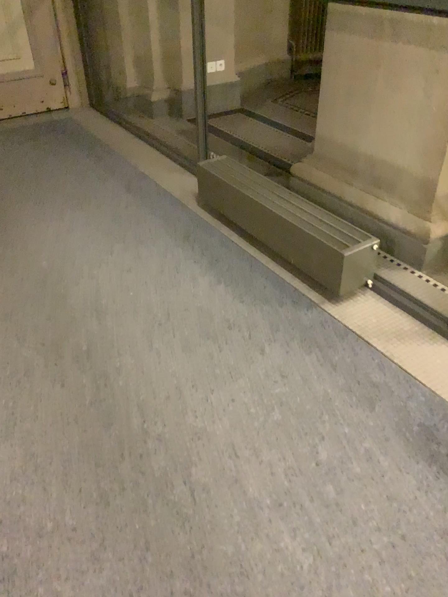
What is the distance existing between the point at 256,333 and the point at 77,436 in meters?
0.80

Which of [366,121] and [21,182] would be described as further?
[21,182]

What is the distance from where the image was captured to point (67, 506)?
4.65ft

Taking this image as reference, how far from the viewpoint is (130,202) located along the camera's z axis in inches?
119

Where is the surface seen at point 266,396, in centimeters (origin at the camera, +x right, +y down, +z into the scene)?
(15, 37, 174)

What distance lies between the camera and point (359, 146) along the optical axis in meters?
2.59

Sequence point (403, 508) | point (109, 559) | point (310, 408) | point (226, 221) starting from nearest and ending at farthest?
point (109, 559) → point (403, 508) → point (310, 408) → point (226, 221)

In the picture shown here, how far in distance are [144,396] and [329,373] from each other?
0.68 m

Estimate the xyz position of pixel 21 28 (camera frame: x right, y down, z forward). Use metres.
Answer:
(-1.70, -2.22, 4.16)

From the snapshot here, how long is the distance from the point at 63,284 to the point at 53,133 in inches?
92.3

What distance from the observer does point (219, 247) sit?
8.44ft

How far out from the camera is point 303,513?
139 cm

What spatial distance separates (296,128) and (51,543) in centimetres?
367

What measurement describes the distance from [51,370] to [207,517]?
838mm

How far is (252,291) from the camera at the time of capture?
226 centimetres

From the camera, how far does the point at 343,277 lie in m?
2.09

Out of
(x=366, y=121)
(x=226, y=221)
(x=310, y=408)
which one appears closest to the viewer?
(x=310, y=408)

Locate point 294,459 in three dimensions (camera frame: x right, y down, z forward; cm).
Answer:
(22, 52, 153)

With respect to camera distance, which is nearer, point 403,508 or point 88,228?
point 403,508

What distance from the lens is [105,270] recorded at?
2420 millimetres

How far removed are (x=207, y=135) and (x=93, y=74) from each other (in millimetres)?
1468

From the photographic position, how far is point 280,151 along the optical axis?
3719mm

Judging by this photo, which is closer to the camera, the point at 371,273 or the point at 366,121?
the point at 371,273
